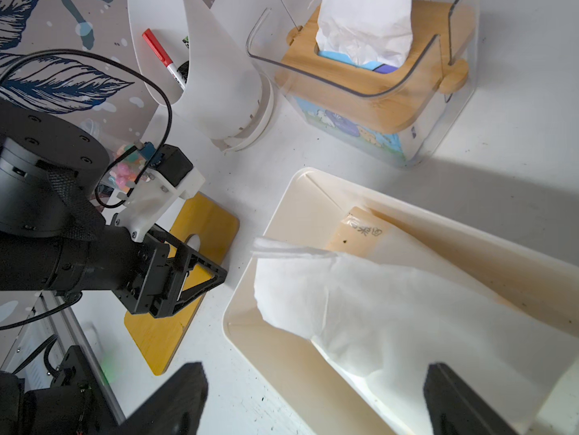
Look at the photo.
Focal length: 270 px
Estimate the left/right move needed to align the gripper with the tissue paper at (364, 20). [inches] 1.5 inches to the right
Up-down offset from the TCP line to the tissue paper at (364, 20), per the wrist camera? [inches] 4.8 inches up
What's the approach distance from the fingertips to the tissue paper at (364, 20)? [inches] 7.4 inches
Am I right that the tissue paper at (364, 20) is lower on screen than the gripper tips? no
